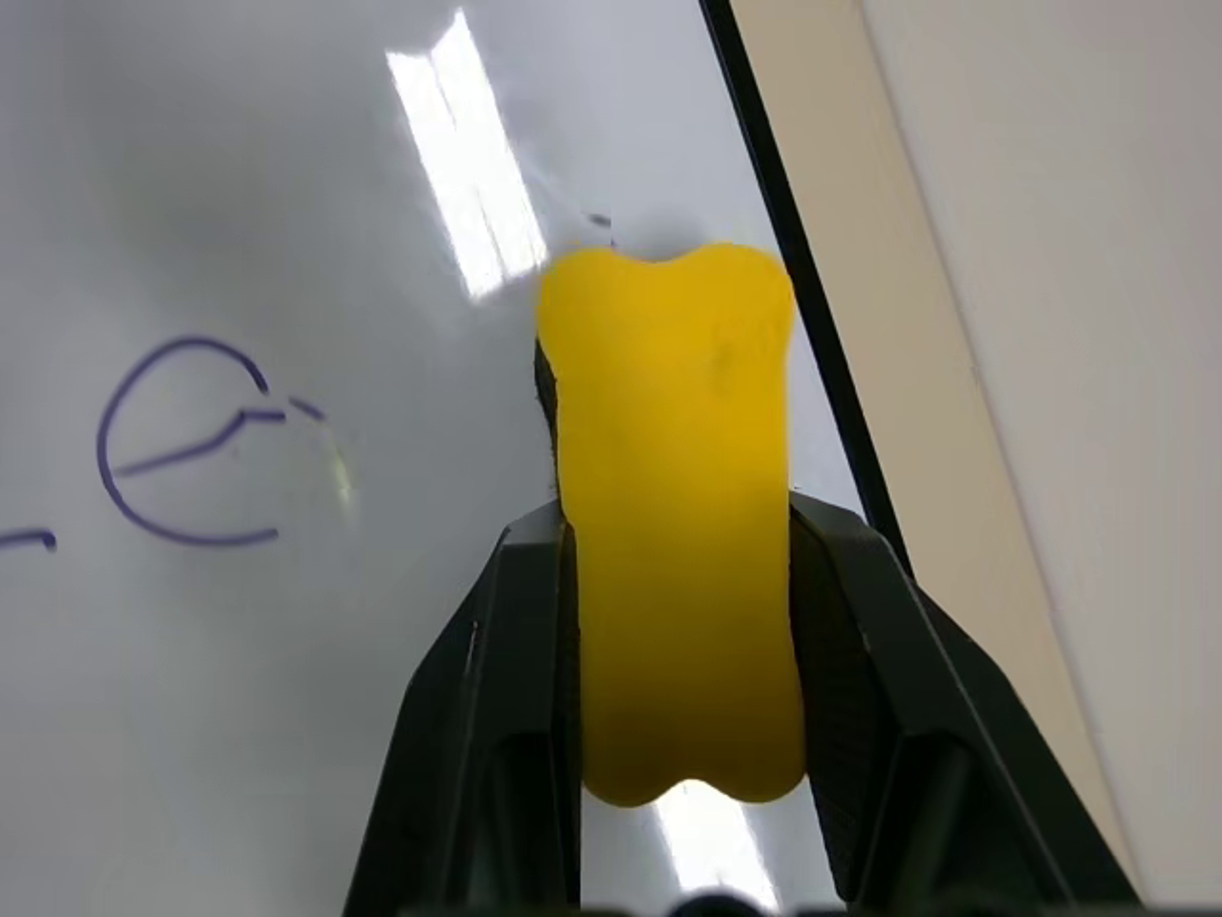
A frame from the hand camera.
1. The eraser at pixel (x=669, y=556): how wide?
My estimate is 0.025m.
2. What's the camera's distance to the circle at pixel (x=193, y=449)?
Roughly 0.110m from the viewpoint.
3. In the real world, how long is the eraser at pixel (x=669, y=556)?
It's 0.062m long.
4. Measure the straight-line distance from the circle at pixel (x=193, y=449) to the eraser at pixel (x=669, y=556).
I'd say 0.073m.
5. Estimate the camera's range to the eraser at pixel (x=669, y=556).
Close to 0.087m.
